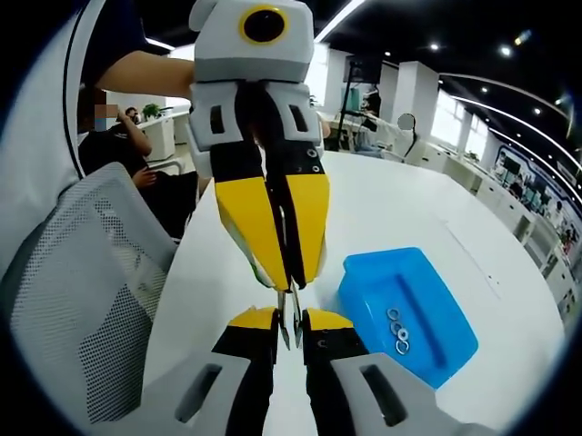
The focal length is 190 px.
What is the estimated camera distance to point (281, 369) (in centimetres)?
14.1

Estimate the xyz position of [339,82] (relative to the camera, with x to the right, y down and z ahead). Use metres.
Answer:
(1.009, -3.025, 3.257)

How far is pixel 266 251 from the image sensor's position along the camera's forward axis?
7.3cm

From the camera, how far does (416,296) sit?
20.7 cm

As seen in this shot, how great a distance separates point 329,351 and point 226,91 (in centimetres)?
14.7

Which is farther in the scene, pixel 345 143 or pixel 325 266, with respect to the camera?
pixel 345 143

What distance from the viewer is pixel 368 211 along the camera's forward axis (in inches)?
15.36

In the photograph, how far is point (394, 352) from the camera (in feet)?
0.496

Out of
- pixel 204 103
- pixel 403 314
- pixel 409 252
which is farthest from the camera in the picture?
pixel 409 252

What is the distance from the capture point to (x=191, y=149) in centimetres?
7.9

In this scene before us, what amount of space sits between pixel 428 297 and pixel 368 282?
0.289 ft

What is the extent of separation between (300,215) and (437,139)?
5268mm

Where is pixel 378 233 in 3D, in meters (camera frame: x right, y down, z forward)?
(0.157, 0.022, 0.328)

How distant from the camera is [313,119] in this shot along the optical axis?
0.336 feet

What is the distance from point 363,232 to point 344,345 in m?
0.280

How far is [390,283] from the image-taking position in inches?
9.18

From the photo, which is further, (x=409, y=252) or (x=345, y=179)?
(x=345, y=179)

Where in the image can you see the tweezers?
[297, 330]
